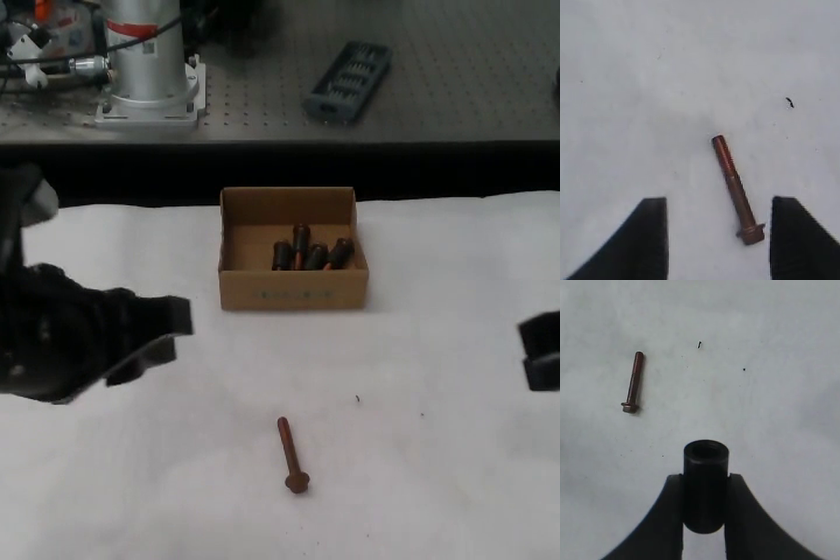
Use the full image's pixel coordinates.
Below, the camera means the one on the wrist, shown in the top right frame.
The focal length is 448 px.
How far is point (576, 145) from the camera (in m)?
0.253
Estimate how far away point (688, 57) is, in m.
0.304
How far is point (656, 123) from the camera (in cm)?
28.1
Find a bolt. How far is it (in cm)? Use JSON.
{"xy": [736, 190], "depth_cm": 28.5}
